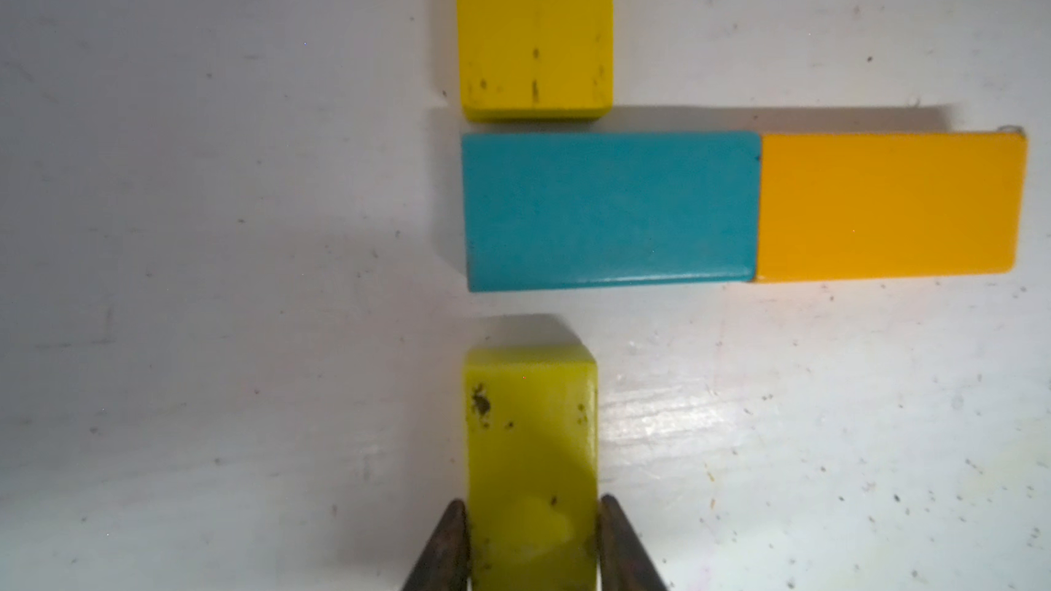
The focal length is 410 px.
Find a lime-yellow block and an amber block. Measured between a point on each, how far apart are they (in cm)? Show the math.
Lime-yellow block: pixel (531, 417), depth: about 8.3 cm
Amber block: pixel (887, 206), depth: about 8.6 cm
Gap in the image plane: about 8.4 cm
Depth gap = 8.6 - 8.3 = 0.3 cm
Total distance = sqrt(gap in the image plane^2 + depth gap^2) = sqrt(8.4^2 + 0.3^2) = 8.4 cm
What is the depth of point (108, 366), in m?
0.092
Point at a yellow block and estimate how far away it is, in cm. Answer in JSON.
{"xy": [533, 15], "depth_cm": 7.7}
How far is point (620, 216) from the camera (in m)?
0.082
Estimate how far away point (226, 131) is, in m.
0.087
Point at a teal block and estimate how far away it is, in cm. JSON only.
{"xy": [608, 209], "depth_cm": 8.2}
